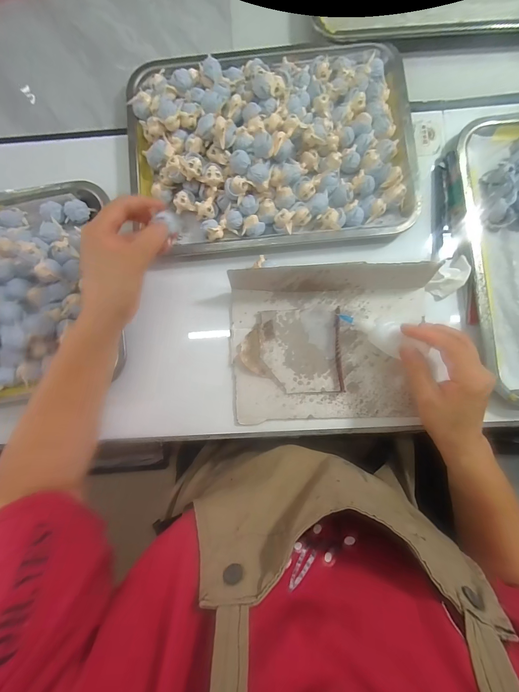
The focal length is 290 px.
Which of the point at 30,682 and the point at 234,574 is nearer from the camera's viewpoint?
the point at 30,682

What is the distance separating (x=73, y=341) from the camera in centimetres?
26.3

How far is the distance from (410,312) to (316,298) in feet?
0.376

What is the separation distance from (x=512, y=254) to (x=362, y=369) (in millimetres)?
232

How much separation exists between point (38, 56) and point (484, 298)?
26.95 inches

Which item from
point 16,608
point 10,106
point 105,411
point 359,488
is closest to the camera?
point 16,608

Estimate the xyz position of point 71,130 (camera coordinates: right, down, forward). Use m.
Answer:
(-0.260, -0.298, 0.404)

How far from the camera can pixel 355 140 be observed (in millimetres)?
362

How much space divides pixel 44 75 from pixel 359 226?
1.606 feet

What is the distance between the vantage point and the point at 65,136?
0.405m

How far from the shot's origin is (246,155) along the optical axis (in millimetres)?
334

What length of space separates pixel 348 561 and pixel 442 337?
8.37 inches

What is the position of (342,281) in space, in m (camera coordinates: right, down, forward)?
(0.097, -0.075, 0.342)

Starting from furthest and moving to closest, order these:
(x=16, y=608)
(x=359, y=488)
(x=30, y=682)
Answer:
(x=359, y=488) > (x=16, y=608) > (x=30, y=682)

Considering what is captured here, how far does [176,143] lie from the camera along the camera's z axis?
355mm

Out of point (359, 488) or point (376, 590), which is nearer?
point (376, 590)

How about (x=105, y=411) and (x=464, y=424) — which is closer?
(x=464, y=424)

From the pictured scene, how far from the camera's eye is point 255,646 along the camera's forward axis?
16.9 centimetres

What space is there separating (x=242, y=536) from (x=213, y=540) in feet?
0.079

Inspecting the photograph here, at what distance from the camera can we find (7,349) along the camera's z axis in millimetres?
340

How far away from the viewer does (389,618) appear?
0.639 ft

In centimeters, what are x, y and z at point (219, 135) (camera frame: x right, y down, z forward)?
(-4.4, -23.2, 32.2)

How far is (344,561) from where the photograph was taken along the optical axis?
0.746 feet
